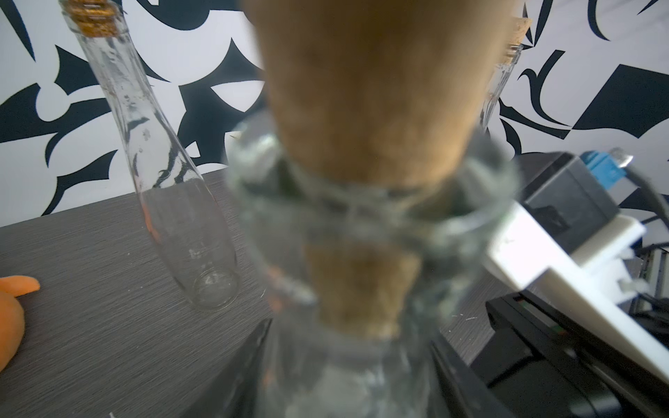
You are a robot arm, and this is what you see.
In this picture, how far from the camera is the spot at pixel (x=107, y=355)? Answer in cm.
28.1 centimeters
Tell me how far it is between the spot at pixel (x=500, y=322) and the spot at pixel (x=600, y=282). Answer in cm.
5.9 centimeters
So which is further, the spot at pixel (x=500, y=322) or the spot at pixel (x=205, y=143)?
the spot at pixel (x=205, y=143)
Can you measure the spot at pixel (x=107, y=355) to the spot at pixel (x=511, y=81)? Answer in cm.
94.3 centimeters
